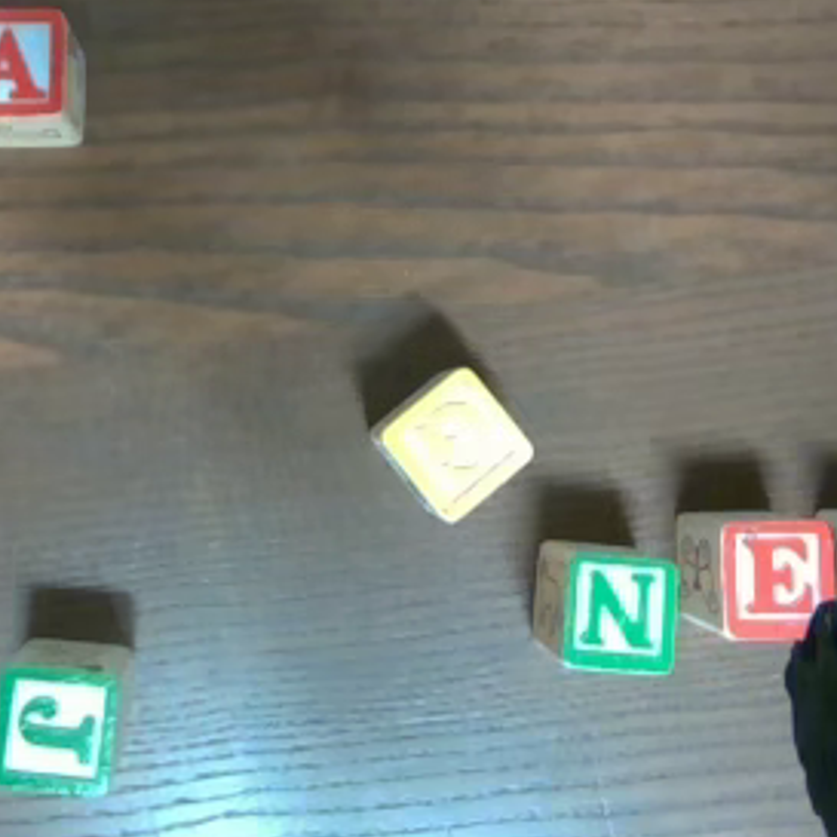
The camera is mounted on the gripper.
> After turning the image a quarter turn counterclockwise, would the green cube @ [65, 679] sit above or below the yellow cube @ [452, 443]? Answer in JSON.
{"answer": "below"}
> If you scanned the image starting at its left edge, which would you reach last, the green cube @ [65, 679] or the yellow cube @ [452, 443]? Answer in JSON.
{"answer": "the yellow cube"}
